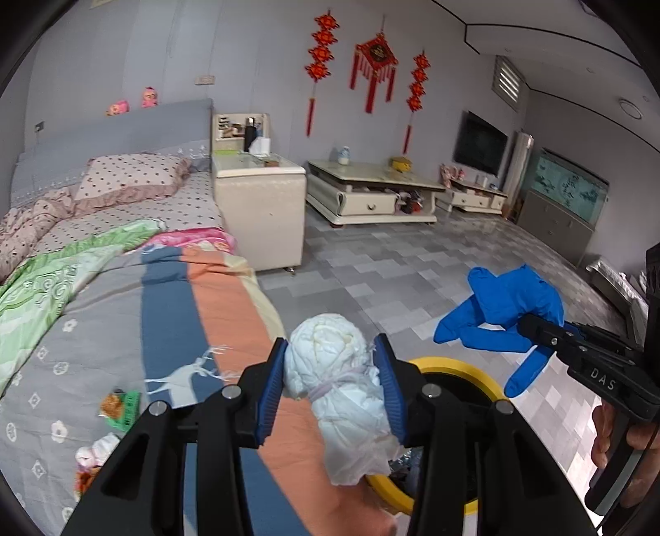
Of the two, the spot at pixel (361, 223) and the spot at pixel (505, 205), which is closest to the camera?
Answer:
The spot at pixel (361, 223).
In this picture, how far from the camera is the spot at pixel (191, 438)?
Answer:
Around 0.06 metres.
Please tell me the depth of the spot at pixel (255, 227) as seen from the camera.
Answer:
Around 1.23 metres.
